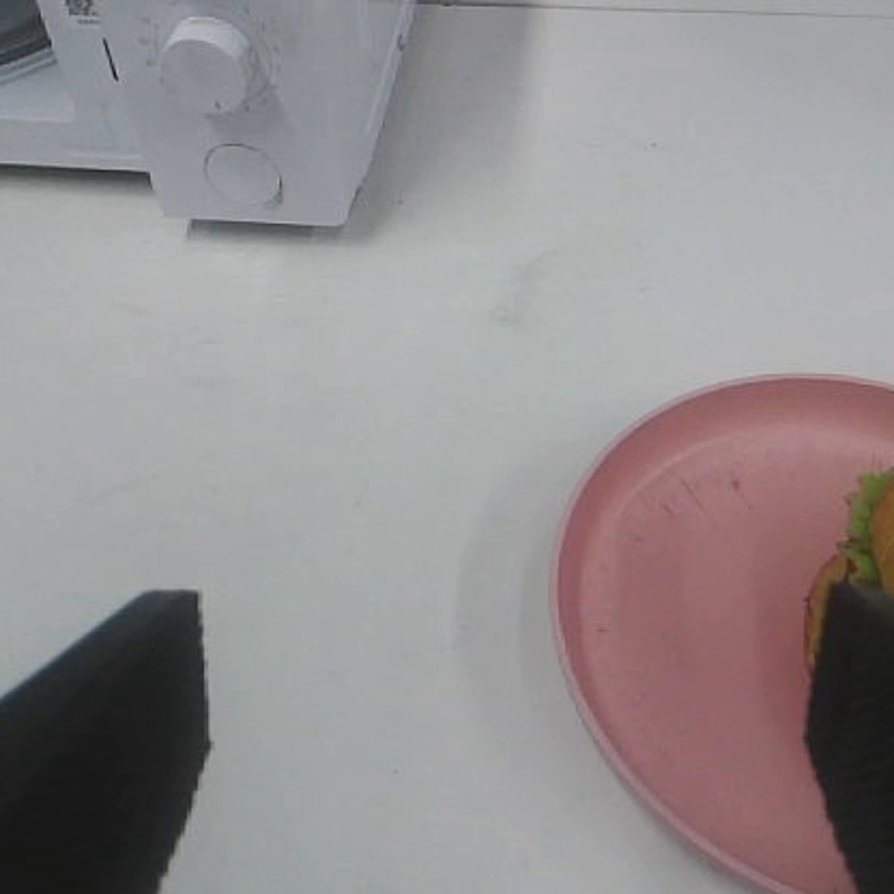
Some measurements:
How far from the tips of my gripper is the microwave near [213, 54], in inches? Answer in JSON.
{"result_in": 15.1}
Gripper needs to go left or right to reach the pink plate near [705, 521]? Answer in JSON.
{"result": "right"}
How much further along its pointing direction must the tool tip go to reach the level of the pink plate, in inches? Answer in JSON.
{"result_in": 10.9}
